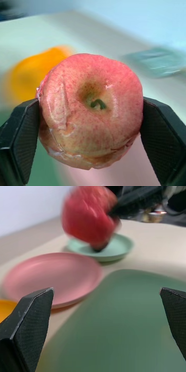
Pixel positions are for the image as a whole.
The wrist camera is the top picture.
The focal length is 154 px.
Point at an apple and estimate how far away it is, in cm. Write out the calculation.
Pixel: (91, 109)
Edges: (90, 54), (90, 168)
Size in the image = 168 − 54 = 114 px
Physical size ≈ 6.6 cm
Distance = focal length × physical size ÷ size in the image = 154 × 6.6 ÷ 114 = 8.9 cm
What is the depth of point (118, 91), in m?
0.083
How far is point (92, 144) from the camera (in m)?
0.073
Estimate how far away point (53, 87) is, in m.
0.082
